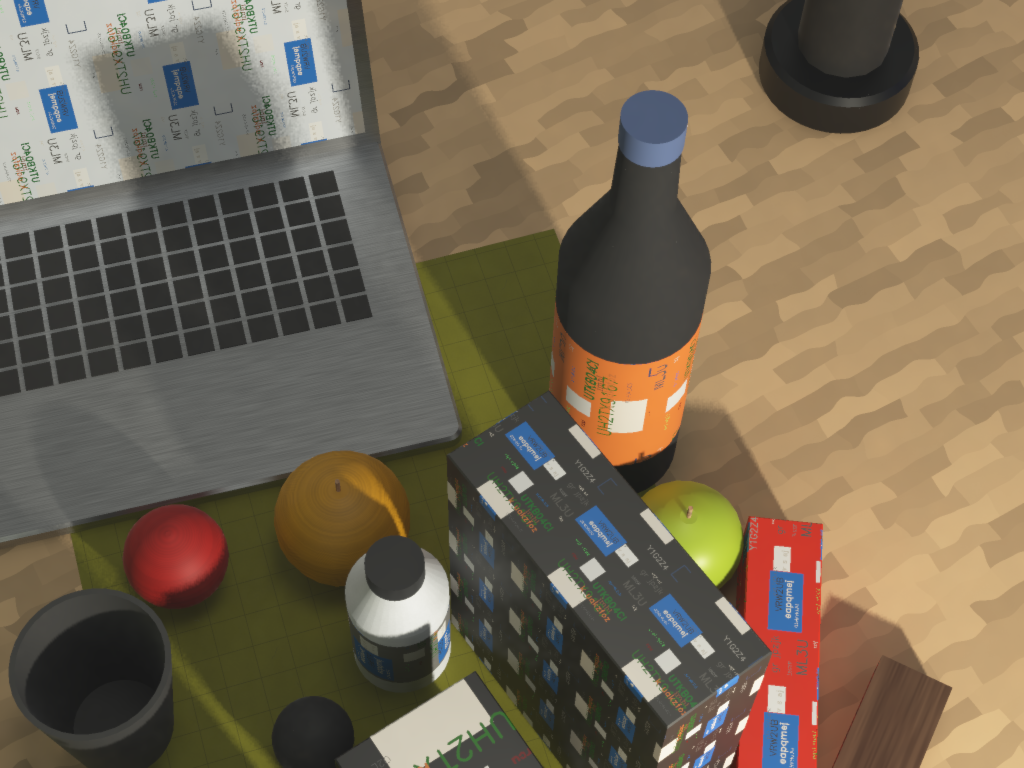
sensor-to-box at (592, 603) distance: 80.2 centimeters
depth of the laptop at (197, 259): 111.3 centimeters
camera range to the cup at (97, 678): 97.7 centimeters
